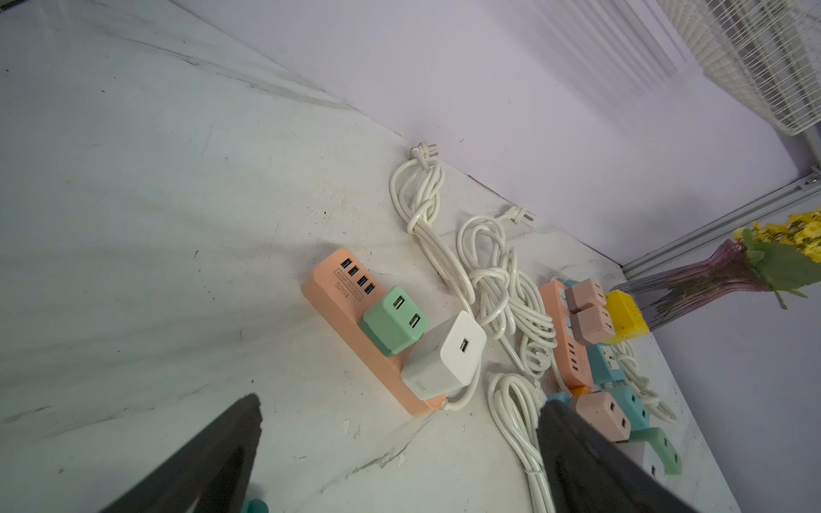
estimated depth of the green charger seen at (394, 321) = 22 centimetres
3D dist the green charger seen at (394, 321) to the peach power strip seen at (340, 289) = 7 centimetres
the green charger seen at (394, 321) width, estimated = 5 centimetres
